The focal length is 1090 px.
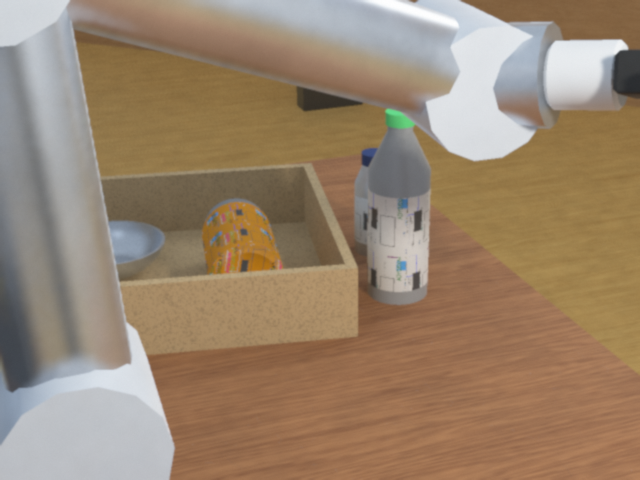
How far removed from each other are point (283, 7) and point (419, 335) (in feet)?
1.669

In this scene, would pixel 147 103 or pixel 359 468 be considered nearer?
pixel 359 468

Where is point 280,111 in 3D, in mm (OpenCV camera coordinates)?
(-144, -468, 3984)

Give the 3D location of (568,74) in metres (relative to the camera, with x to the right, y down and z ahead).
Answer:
(0.174, -0.116, 0.766)

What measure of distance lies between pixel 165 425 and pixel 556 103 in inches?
14.33

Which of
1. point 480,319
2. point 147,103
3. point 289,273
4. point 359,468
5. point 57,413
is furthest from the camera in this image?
point 147,103

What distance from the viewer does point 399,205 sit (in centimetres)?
109.7

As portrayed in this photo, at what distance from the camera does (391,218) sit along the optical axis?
3.621 feet

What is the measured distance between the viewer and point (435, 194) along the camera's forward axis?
3219 millimetres

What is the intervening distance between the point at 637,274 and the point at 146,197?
5.696ft

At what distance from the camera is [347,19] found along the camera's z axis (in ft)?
2.242

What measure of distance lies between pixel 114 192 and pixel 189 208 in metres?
0.090

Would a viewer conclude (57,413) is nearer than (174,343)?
Yes

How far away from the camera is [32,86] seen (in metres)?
0.547

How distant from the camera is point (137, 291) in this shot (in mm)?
1024

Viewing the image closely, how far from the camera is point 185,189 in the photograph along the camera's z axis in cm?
129.8

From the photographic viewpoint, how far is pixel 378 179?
109.5cm
